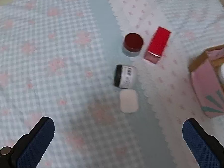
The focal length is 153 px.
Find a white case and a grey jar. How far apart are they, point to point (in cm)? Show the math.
White case: pixel (129, 101), depth ~ 35.4 cm
Grey jar: pixel (124, 80), depth ~ 34.5 cm
Gap in the image plane ~ 5.2 cm
Depth gap = 35.4 - 34.5 = 0.9 cm
Straight-line distance = sqrt(gap in the image plane**2 + depth gap**2) = sqrt(5.2**2 + 0.9**2) = 5.3 cm
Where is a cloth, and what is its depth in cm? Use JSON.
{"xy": [44, 72], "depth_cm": 35.3}
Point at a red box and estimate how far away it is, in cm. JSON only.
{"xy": [157, 45], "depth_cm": 39.3}
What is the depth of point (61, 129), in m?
0.308
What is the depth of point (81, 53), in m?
0.387
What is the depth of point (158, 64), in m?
0.403
